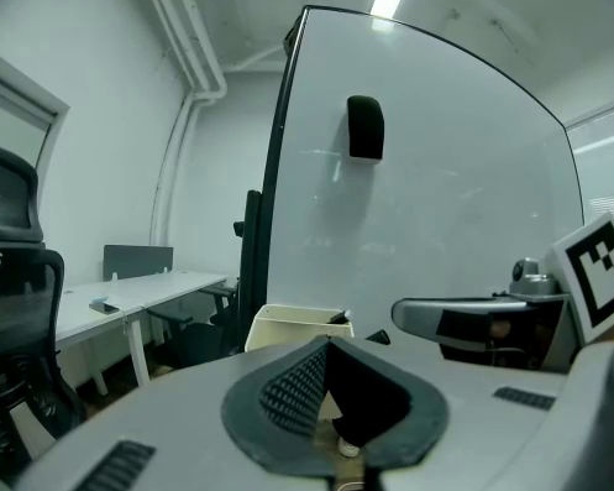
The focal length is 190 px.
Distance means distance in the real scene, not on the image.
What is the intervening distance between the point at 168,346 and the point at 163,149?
6.105 ft

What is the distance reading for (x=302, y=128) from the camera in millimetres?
277

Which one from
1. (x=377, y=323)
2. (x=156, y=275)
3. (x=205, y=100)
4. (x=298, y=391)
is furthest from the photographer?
(x=205, y=100)

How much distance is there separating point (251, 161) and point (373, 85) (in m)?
1.807

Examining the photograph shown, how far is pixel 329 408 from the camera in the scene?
0.165m

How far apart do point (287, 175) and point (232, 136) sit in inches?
81.65

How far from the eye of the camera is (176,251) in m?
1.867

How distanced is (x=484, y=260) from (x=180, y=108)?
2.755 meters

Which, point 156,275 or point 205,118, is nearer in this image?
point 156,275

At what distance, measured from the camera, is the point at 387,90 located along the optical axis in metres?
0.274

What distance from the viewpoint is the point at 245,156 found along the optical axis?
1840 millimetres

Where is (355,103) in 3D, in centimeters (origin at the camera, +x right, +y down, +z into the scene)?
(7.0, -22.0, 24.1)

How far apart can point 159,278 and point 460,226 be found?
1.887 metres

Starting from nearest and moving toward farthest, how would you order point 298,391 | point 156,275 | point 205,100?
1. point 298,391
2. point 156,275
3. point 205,100

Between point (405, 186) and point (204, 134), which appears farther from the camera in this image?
point (204, 134)

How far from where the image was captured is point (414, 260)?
26.9 centimetres

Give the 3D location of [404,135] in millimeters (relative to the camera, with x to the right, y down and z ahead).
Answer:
(167, -194, 272)

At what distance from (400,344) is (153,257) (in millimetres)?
1971

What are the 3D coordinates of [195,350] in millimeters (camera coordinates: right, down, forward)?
(-631, 583, 898)

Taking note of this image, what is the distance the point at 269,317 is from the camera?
0.860ft

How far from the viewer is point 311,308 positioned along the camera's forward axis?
10.65 inches

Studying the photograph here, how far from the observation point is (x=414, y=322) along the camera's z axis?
0.124 m

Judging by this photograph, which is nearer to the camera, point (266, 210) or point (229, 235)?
point (266, 210)
